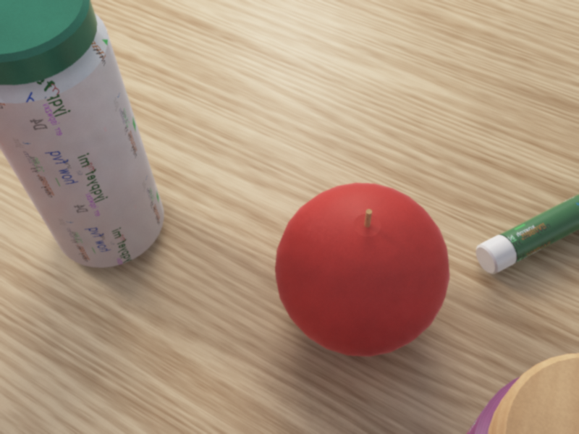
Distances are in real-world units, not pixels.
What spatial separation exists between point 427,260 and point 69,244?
17.9cm

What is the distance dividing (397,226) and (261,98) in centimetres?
17.8

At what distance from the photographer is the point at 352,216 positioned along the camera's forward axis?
280mm

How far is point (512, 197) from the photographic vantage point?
0.374 metres

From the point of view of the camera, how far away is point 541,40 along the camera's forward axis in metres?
0.447

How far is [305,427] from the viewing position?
0.304 m

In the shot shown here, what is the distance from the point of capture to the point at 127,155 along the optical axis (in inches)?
11.74

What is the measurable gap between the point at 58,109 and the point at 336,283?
0.130 meters

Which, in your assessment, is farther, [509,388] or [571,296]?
[571,296]

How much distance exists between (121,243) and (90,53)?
0.367 ft

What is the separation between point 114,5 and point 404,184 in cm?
25.7

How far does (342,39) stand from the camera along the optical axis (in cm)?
45.2

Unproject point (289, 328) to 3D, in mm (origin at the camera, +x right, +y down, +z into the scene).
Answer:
(0, 57, 332)

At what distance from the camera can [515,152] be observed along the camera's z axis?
1.288ft

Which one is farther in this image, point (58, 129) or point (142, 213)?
point (142, 213)

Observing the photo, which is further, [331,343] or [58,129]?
[331,343]

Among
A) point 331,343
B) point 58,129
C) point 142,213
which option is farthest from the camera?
point 142,213

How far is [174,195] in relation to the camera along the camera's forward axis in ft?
1.247

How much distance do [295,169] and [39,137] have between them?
0.165 meters

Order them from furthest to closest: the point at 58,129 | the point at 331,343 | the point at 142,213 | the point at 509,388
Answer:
the point at 142,213, the point at 331,343, the point at 58,129, the point at 509,388

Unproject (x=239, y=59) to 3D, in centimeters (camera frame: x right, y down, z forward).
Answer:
(-3.4, -10.7, 44.3)

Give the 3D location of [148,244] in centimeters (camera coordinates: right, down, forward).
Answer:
(-7.6, 1.5, 35.2)

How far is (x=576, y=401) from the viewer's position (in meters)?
0.176
